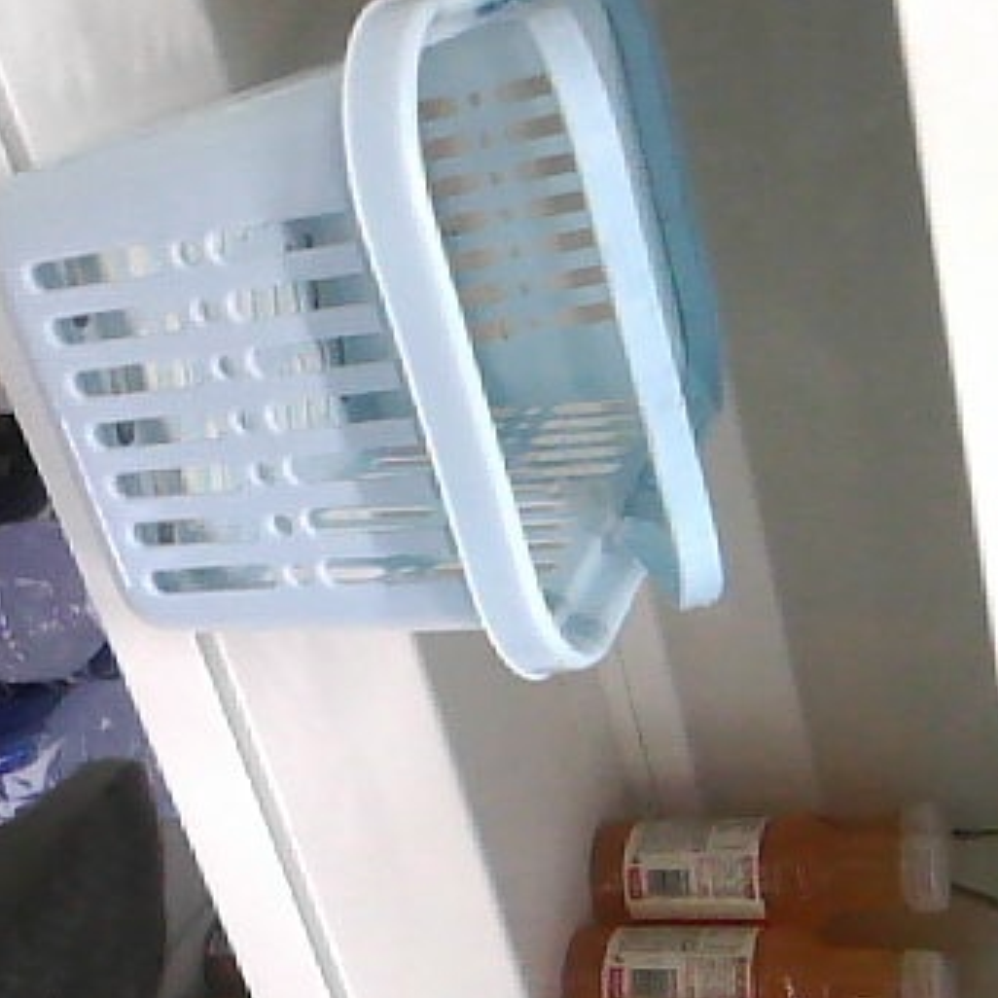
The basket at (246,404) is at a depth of 40.8 centimetres.
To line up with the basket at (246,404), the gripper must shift left.
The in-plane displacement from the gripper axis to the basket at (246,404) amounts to 9.2 centimetres to the left and 5.7 centimetres down.
